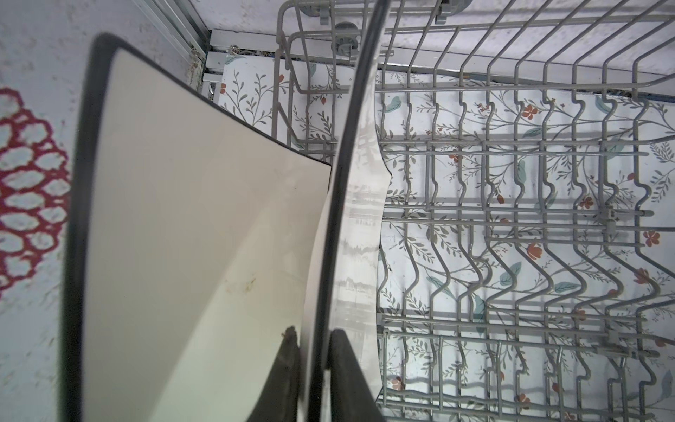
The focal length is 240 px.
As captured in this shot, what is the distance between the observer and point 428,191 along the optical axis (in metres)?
0.264

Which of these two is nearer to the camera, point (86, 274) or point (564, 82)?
point (86, 274)

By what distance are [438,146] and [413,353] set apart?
0.220m

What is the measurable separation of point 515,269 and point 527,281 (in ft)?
0.052

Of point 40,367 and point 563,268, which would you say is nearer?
point 40,367

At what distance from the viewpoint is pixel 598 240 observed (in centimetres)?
25.0

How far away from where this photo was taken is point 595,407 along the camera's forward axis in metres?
0.241

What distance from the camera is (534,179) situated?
0.848 ft

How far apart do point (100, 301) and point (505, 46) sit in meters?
0.353

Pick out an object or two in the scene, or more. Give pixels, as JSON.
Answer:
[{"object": "white black-rimmed plate", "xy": [359, 204]}]

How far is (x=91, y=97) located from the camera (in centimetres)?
6.1

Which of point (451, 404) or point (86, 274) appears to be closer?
point (86, 274)

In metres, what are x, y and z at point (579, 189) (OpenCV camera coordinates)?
(0.282, -0.020, 0.254)

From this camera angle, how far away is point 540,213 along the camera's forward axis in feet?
0.824

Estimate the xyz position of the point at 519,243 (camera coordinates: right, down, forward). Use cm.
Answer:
(22.1, 3.6, 25.8)

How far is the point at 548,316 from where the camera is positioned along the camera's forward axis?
250 millimetres

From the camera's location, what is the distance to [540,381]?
0.811 feet

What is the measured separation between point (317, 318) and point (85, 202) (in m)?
0.072
